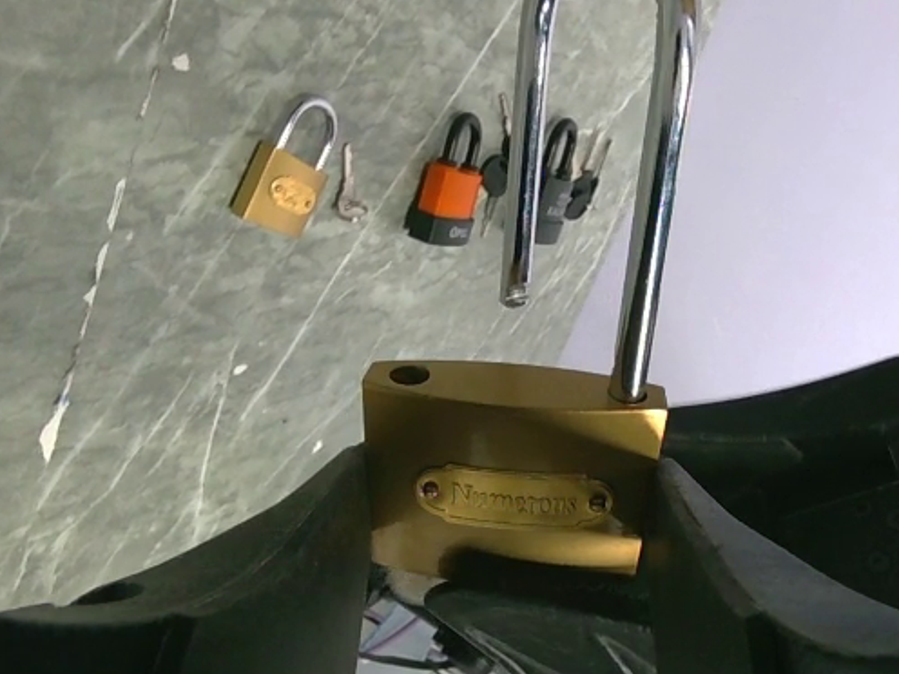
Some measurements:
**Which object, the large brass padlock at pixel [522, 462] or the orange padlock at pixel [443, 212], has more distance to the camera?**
The orange padlock

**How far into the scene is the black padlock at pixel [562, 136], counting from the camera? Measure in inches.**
20 in

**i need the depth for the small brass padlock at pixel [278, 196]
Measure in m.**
0.28 m

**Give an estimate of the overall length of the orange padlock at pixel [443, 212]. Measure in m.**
0.07 m

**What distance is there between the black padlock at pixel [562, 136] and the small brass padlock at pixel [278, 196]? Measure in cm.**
27 cm

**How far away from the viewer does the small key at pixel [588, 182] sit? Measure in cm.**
59 cm

